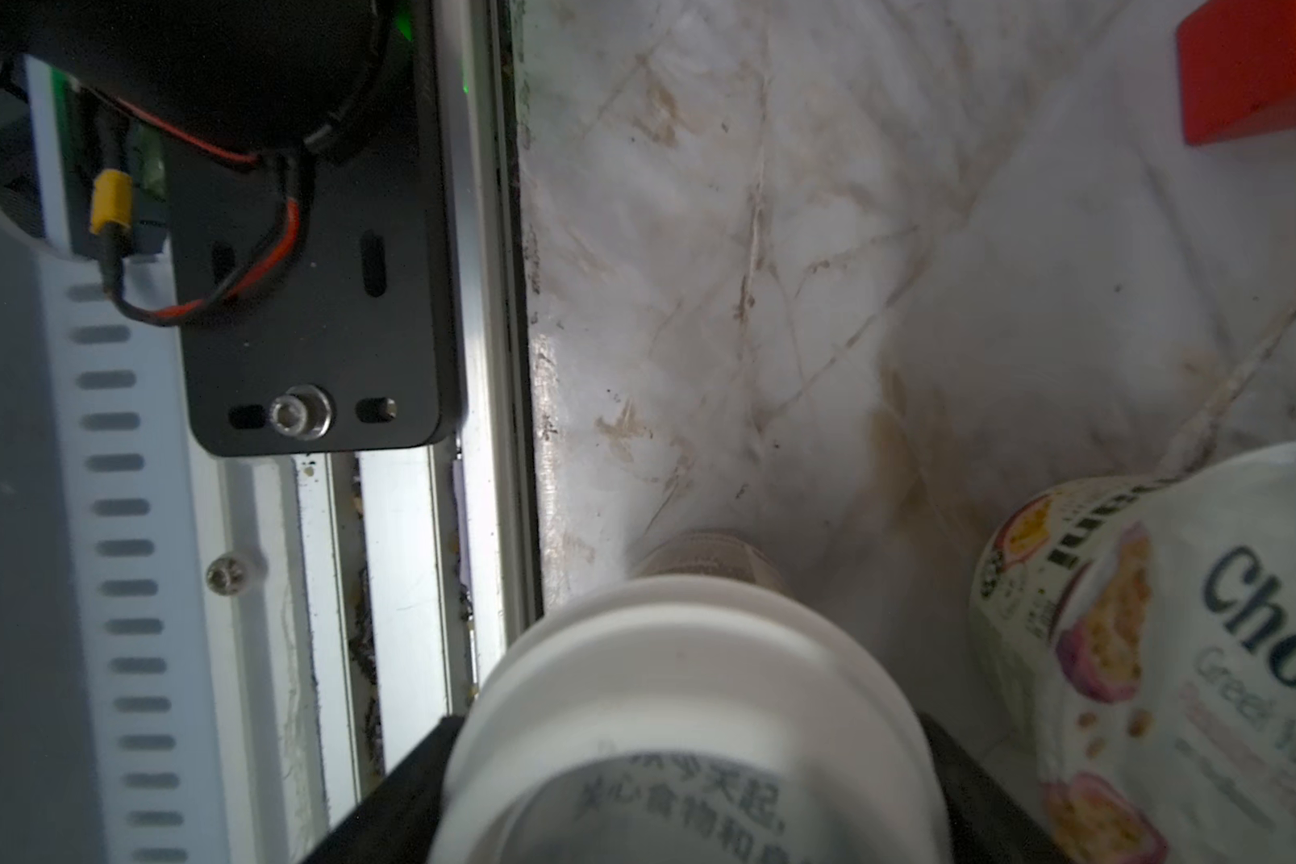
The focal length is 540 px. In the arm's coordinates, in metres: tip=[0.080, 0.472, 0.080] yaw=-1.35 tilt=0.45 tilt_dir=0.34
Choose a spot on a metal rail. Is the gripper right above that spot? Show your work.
Metal rail: at (483, 202)
Going straight down, the gripper lands at: (702, 624)
Gap right in the image ~ -0.061 m
Gap up in the image ~ 0.108 m
Image right, in the arm's axes = (cos(yaw), sin(yaw)) = (cos(-1.35), sin(-1.35)) = (0.219, -0.976)
Image up, in the arm's axes = (-sin(yaw), cos(yaw)) = (0.976, 0.219)
Move = gap right * image right + gap up * image up = -0.061 * (0.219, -0.976) + 0.108 * (0.976, 0.219) = (0.092, 0.083) m
Goal = tip + move = (0.080, 0.472) + (0.092, 0.083) = (0.172, 0.555) m
Length of the move = sqrt(0.092**2 + 0.083**2) = 0.124 m
Lined up (within 0.02 m)? 0.124 >= 0.02, so no
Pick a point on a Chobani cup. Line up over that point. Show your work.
Chobani cup: at (1268, 688)
Going straight down, the gripper lands at: (702, 624)
Gap right in the image ~ 0.100 m
Gap up in the image ~ 0.010 m, after correcting for the viewing angle (in raw pixels, the point is below the landing spot)
Image right, in the arm's axes = (cos(yaw), sin(yaw)) = (cos(-1.35), sin(-1.35)) = (0.219, -0.976)
Image up, in the arm's axes = (-sin(yaw), cos(yaw)) = (0.976, 0.219)
Move = gap right * image right + gap up * image up = 0.100 * (0.219, -0.976) + 0.010 * (0.976, 0.219) = (0.032, -0.095) m
Goal = tip + move = (0.080, 0.472) + (0.032, -0.095) = (0.112, 0.377) m
Length of the move = sqrt(0.032**2 + (-0.095)**2) = 0.100 m
Lined up before moving (within 0.02 m)? 0.100 >= 0.02, so no
